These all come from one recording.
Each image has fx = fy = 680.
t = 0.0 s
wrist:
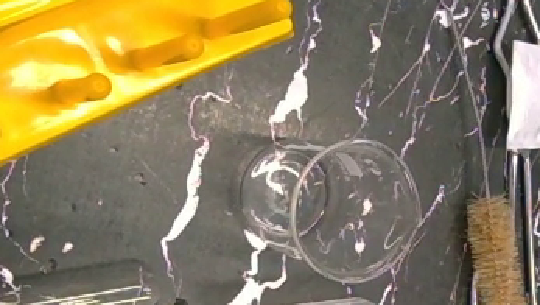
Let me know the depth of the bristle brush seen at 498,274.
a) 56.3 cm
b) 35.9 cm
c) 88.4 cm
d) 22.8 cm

b) 35.9 cm

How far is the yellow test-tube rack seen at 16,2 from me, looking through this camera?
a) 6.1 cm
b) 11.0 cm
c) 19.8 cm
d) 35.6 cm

c) 19.8 cm

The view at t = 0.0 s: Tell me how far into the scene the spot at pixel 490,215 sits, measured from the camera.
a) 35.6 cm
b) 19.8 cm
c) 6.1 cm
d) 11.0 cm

a) 35.6 cm

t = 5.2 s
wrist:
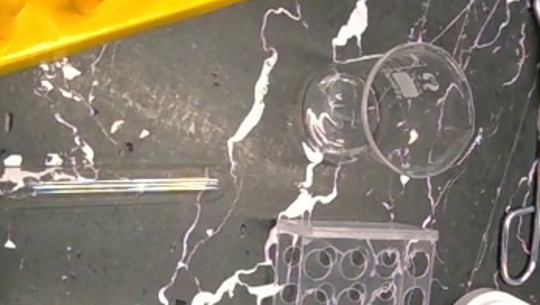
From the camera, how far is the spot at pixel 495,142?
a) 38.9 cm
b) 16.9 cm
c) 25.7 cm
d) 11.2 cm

a) 38.9 cm

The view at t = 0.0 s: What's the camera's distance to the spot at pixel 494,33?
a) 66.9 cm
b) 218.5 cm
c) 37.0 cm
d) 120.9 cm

c) 37.0 cm

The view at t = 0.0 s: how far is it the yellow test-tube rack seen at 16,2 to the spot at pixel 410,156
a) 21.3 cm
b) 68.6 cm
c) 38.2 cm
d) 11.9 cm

a) 21.3 cm

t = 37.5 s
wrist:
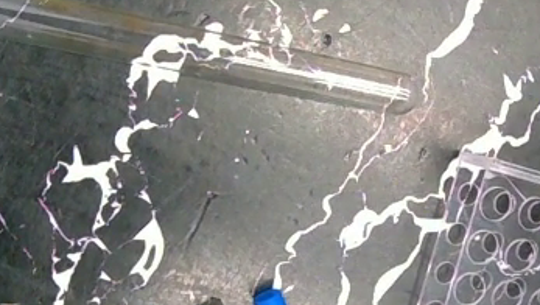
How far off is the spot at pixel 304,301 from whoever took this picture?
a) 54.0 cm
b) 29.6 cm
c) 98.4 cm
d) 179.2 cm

b) 29.6 cm

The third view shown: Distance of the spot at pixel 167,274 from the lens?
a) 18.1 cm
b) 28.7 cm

b) 28.7 cm

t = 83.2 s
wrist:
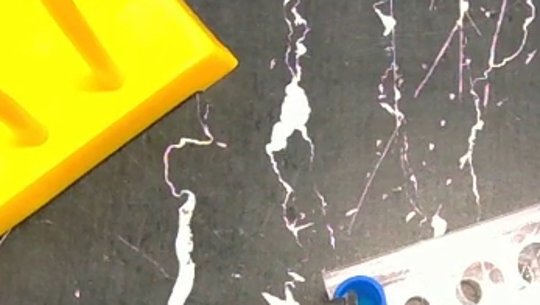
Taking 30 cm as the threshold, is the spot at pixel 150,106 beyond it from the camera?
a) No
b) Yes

a) No

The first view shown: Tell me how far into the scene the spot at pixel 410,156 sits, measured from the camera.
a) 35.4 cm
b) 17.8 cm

a) 35.4 cm

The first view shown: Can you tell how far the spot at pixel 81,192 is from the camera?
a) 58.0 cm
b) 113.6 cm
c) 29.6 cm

c) 29.6 cm

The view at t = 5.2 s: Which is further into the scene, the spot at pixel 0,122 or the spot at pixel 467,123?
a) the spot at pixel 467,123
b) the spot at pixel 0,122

a) the spot at pixel 467,123

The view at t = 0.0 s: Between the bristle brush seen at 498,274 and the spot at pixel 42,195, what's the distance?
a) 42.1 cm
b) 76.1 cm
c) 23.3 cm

c) 23.3 cm

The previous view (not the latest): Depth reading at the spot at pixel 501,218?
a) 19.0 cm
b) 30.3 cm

b) 30.3 cm

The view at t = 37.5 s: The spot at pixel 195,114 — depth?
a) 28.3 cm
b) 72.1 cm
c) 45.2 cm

a) 28.3 cm

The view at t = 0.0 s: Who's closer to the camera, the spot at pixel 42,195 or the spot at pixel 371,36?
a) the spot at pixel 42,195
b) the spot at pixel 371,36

a) the spot at pixel 42,195

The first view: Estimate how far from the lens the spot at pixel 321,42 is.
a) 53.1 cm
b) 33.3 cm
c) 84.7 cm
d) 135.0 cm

b) 33.3 cm

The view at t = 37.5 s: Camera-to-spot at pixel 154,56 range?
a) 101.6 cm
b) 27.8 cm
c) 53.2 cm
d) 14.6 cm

b) 27.8 cm

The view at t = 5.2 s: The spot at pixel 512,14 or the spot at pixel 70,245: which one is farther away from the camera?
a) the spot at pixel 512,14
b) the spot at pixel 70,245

a) the spot at pixel 512,14

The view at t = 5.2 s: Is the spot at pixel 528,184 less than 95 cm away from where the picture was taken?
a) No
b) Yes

b) Yes

